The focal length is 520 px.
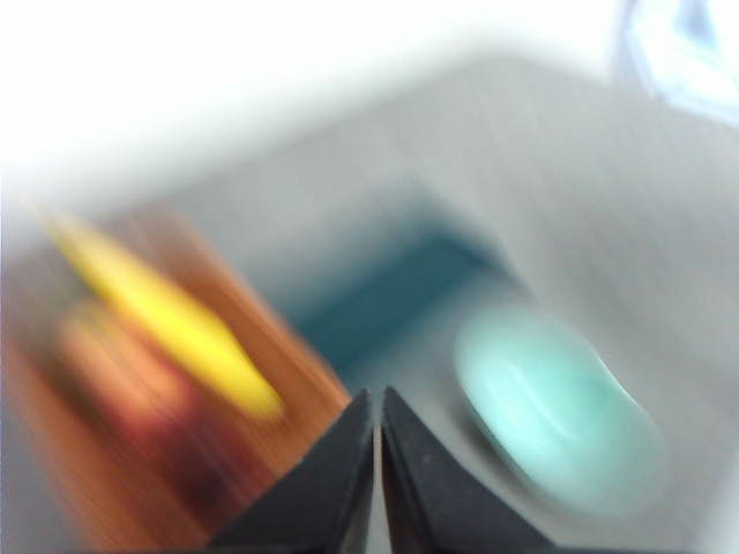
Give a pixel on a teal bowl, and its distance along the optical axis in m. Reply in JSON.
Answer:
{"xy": [554, 404], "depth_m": 0.455}

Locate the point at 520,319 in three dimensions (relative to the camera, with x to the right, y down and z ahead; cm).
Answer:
(14.4, 4.2, 53.4)

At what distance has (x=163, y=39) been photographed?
731mm

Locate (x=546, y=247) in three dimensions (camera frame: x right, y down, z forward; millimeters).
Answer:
(197, -35, 614)

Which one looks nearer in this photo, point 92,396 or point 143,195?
point 92,396

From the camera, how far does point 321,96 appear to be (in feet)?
2.75

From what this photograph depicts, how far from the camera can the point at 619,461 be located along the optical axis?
1.395 ft

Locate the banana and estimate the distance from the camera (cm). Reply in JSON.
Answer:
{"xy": [174, 324], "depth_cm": 45.1}

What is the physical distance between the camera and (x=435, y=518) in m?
0.07

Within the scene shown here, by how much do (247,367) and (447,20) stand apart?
865 mm

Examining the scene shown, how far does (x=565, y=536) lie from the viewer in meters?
0.38

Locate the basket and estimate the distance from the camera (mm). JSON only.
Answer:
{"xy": [69, 463], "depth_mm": 360}

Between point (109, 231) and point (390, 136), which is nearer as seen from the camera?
point (109, 231)

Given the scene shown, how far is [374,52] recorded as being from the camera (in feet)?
3.18

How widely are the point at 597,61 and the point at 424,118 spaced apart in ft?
1.34

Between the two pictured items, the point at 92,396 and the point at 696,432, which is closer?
the point at 92,396

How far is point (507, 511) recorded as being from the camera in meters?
0.07

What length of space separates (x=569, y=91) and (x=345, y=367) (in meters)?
0.67

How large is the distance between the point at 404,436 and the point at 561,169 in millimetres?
707

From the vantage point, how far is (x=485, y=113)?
0.83 m
